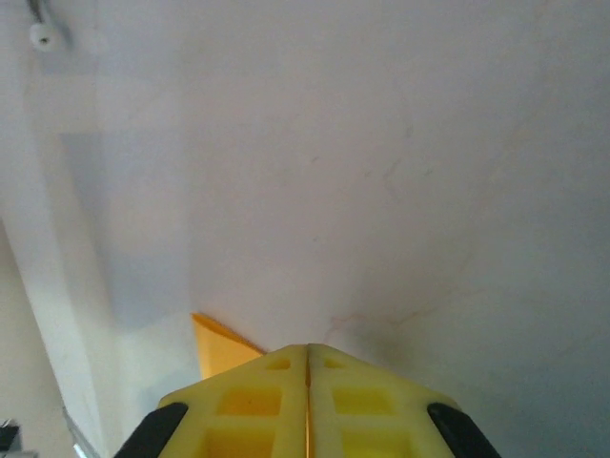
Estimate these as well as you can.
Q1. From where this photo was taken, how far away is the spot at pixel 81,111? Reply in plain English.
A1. Looks like 20.2 cm.

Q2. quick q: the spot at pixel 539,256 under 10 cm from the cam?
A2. Yep

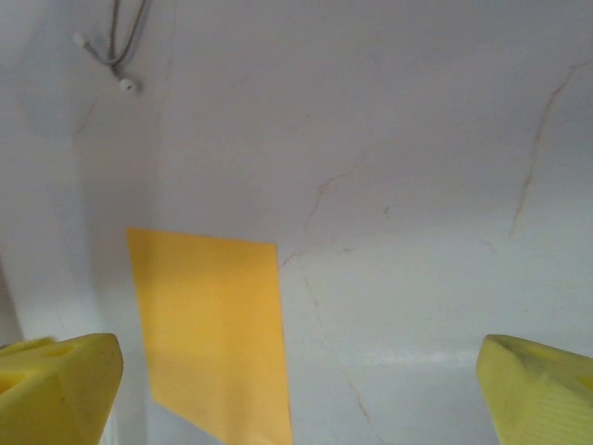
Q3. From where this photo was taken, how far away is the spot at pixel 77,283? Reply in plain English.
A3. Looks like 46.4 cm.

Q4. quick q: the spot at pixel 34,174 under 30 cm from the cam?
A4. Nope

